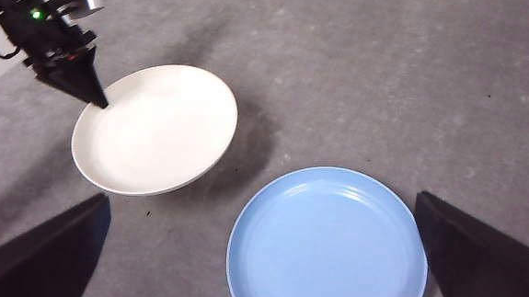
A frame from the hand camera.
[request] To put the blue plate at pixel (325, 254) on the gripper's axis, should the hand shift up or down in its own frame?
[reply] down
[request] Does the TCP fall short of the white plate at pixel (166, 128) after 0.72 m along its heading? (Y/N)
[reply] N
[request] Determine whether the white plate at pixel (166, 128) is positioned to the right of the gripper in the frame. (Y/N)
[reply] N
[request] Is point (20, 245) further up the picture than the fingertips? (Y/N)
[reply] N
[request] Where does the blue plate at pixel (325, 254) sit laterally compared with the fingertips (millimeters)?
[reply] 66 mm to the right
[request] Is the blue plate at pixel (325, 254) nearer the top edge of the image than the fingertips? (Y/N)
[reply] N
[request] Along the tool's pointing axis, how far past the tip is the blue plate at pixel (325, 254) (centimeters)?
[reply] around 24.7 cm
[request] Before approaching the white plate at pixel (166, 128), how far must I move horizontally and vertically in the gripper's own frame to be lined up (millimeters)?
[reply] 116 mm to the left, 134 mm down
